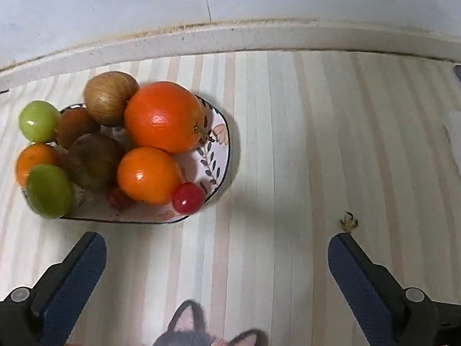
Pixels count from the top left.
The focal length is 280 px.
Question: Keeping the small brown scrap near (x=348, y=222) visible while masking the red cherry tomato near (x=187, y=197), from which side of the image should a card slide in: right or left?
Answer: left

Question: If you widened the canvas to add room next to the small brown scrap near (x=348, y=222) on the side away from the red cherry tomato near (x=187, y=197), which edge would you extend, left or right?
Answer: right

